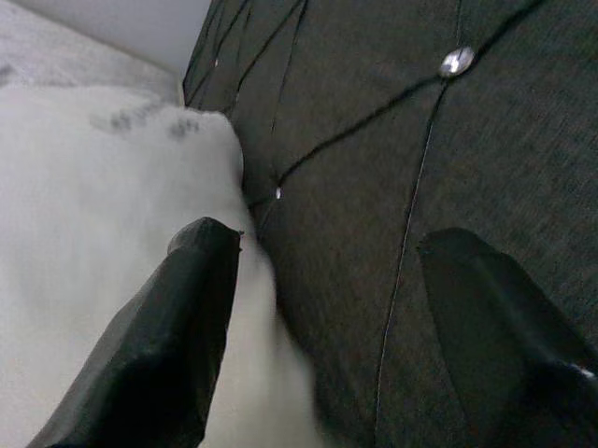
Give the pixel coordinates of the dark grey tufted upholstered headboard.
(420, 140)
